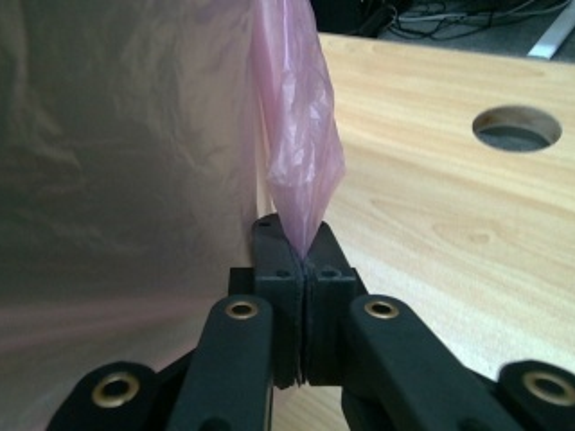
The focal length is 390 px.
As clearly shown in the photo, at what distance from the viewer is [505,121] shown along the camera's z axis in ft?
0.941

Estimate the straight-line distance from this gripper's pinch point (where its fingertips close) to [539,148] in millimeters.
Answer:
227

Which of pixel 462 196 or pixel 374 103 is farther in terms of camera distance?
pixel 374 103

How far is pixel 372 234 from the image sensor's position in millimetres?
230

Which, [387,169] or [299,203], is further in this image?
[387,169]

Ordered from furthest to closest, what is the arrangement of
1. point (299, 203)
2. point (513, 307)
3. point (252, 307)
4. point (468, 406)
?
point (513, 307)
point (299, 203)
point (252, 307)
point (468, 406)

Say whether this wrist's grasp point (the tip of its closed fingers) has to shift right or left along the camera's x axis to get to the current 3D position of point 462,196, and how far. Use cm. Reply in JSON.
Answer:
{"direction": "right", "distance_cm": 10.3}

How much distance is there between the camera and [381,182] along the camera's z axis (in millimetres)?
256

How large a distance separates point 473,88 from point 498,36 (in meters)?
1.493

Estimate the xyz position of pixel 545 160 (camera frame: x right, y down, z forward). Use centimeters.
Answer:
(15.3, -3.3, 24.5)

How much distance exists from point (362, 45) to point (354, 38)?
10 mm

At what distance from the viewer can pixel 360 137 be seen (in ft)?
0.946

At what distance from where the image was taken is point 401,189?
24.9 centimetres

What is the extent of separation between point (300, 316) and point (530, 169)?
0.721 feet

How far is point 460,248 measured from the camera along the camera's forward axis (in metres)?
0.215

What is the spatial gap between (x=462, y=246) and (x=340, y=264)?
0.503ft

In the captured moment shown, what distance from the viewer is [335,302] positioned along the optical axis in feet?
0.261

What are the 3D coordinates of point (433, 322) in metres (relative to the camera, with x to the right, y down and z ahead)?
(0.069, 0.051, 0.191)

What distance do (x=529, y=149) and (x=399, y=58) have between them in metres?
0.140

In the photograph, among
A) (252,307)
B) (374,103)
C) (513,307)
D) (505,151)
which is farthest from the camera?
(374,103)

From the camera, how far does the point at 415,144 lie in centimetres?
27.3

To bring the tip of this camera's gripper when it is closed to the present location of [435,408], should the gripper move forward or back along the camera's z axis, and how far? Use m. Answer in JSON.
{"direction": "back", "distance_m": 0.062}

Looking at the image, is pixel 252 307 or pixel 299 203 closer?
pixel 252 307

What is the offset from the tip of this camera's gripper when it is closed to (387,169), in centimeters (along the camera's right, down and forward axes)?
(6.6, -3.7, 14.9)

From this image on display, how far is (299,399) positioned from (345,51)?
311 mm

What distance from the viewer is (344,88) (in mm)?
331

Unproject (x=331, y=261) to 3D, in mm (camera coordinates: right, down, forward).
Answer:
(9, 10, 87)
